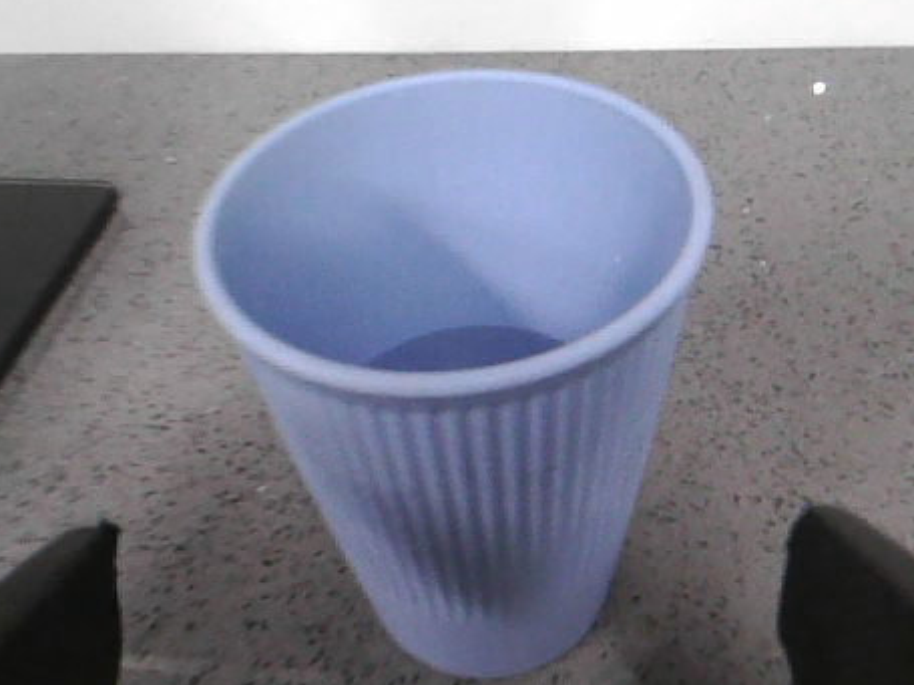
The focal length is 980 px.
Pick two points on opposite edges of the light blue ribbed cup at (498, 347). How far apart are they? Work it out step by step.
Physical size ≈ 7.6 cm
Edges: (294, 458), (709, 233)
Size in pixels = √((709 − 294)² + (458 − 233)²) = 472 px
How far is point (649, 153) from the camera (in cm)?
17.1
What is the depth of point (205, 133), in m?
0.384
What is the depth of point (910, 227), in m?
0.311
